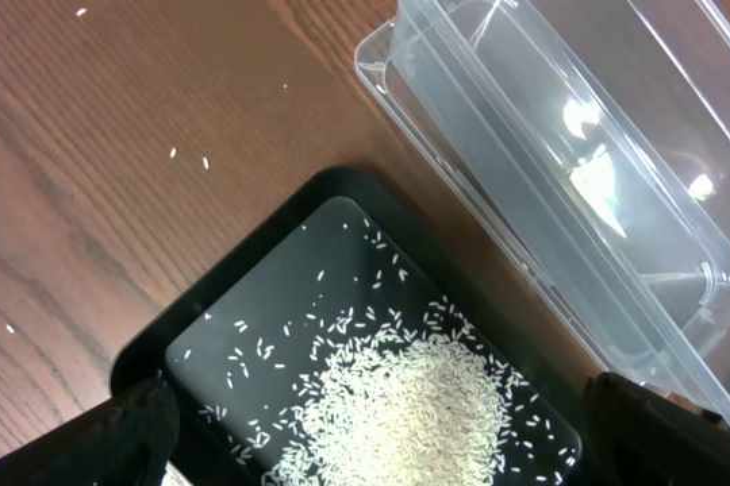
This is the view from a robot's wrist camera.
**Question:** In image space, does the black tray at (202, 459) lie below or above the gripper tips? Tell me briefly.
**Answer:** In the picture, the black tray at (202, 459) is below the gripper tips.

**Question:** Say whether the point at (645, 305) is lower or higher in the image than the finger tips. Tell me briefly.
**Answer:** The point at (645, 305) is higher in the image.

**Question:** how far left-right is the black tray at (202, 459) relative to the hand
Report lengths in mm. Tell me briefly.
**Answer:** Roughly 106 mm left.

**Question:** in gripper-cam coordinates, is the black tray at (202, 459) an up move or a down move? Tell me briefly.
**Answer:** Down, in the image.

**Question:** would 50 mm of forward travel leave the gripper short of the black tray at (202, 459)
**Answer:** yes

